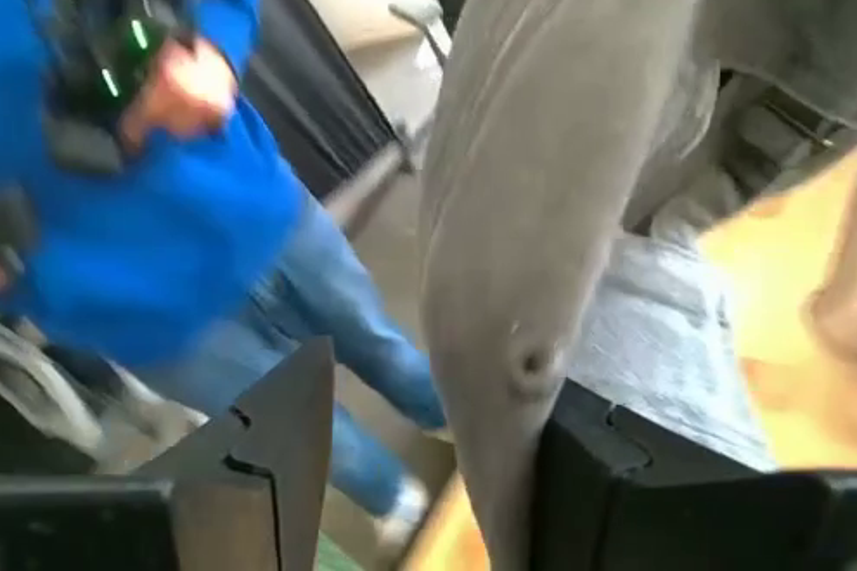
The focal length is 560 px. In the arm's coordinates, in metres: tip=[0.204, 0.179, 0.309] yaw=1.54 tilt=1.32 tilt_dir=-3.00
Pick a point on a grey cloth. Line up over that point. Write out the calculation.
Grey cloth: pixel (601, 32)
Where the gripper would land: below the picture
Offset right in the picture: about 0.051 m
Offset up in the picture: about -0.001 m
Picture right, in the arm's axes = (cos(yaw), sin(yaw)) = (cos(1.54), sin(1.54)) = (0.031, 1.000)
Picture up, in the arm's axes = (-sin(yaw), cos(yaw)) = (-1.000, 0.031)
Move = offset right * picture right + offset up * picture up = 0.051 * (0.031, 1.000) + (-0.001) * (-1.000, 0.031) = (0.003, 0.051) m
Goal = tip + move = (0.204, 0.179) + (0.003, 0.051) = (0.207, 0.230) m
Length of the move = sqrt(0.003^2 + 0.051^2) = 0.051 m
Lined up to begin with (within 0.02 m)? 0.051 >= 0.02, so no
